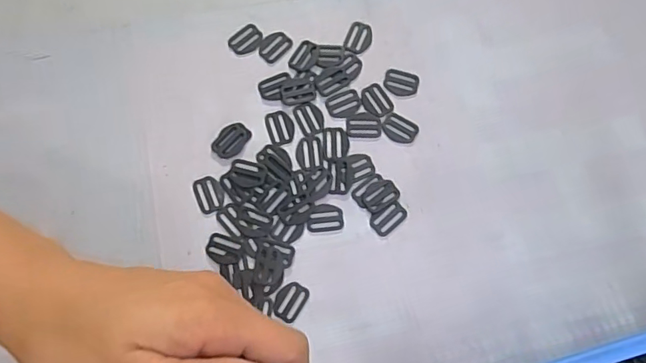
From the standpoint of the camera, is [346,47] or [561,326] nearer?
[561,326]

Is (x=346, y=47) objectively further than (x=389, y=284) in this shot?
Yes

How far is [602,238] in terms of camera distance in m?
0.423

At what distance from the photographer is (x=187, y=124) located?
44.5 cm

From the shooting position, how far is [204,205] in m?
0.435

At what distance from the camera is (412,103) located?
457 mm

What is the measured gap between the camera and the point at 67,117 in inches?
17.65

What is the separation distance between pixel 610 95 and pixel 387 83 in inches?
8.39

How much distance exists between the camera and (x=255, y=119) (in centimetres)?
45.0

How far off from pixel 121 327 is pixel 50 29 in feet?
1.310

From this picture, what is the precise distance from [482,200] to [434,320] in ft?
0.375

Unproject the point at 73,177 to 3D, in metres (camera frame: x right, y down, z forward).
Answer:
(-0.220, -0.003, 0.431)

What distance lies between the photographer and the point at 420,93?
0.458 meters

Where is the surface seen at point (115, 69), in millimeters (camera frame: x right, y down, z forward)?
(-194, -104, 457)

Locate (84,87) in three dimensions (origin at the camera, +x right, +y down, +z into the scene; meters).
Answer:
(-0.223, -0.088, 0.457)

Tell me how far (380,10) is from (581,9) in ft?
0.663

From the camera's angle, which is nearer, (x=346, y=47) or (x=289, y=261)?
(x=289, y=261)

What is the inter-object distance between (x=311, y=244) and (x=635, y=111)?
1.071ft

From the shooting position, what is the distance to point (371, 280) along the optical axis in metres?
0.422

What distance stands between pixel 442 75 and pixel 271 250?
227 mm

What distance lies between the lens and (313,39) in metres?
0.466
